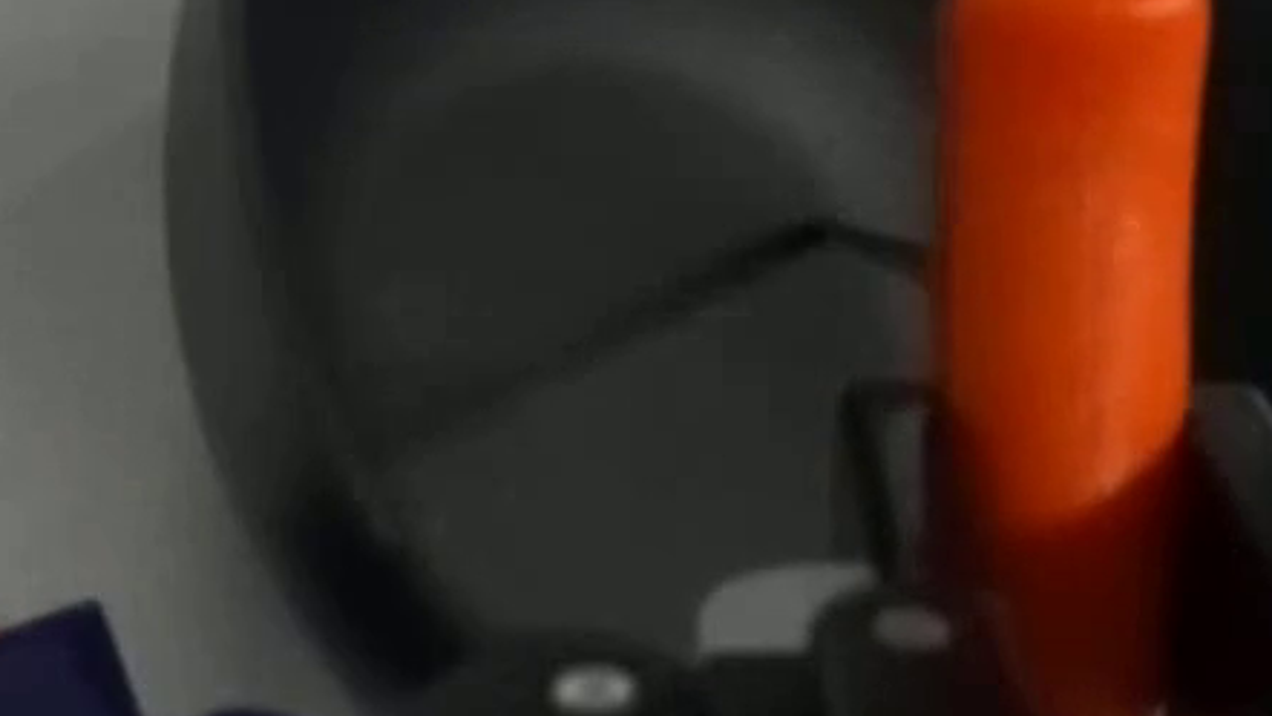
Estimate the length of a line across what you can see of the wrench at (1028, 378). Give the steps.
Physical size ≈ 1.8 cm
Endpoints: (938, 376), (1188, 383)
Apparent size = √((1188 − 938)² + (383 − 376)²) = 250 px
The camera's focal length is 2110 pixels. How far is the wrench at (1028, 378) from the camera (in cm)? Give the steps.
Distance = focal length × physical size / apparent size = 2110 × 1.8 / 250 = 15.2 cm
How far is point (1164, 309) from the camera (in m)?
0.151
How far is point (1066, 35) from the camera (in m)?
0.144
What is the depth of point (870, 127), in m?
0.297
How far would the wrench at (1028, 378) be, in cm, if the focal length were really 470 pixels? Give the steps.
Distance = focal length × physical size / apparent size = 470 × 1.8 / 250 = 3.4 cm
